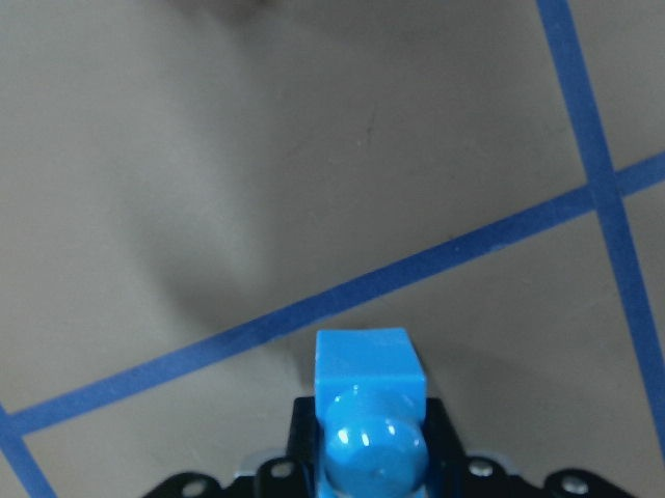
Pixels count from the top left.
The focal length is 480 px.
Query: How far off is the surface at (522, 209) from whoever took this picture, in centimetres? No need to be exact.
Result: About 17 centimetres.
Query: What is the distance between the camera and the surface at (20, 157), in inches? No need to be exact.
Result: 6 inches.
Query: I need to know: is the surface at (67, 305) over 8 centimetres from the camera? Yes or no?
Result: yes
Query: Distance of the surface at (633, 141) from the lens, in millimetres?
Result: Looks like 170 millimetres.
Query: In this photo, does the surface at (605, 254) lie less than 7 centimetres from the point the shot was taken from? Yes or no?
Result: no
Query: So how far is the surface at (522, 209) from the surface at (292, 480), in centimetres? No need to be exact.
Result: They're about 12 centimetres apart.
